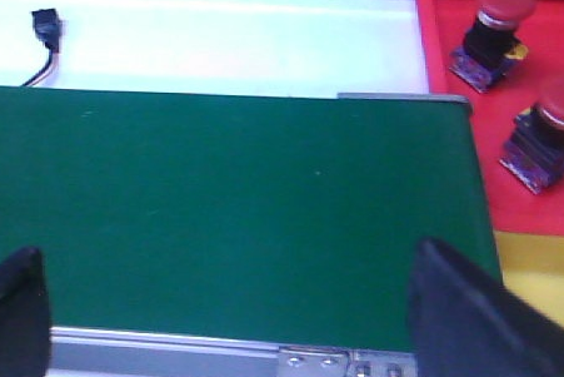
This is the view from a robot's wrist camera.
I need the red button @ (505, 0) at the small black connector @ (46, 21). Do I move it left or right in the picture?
left
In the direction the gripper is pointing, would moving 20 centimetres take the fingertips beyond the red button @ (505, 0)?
nope
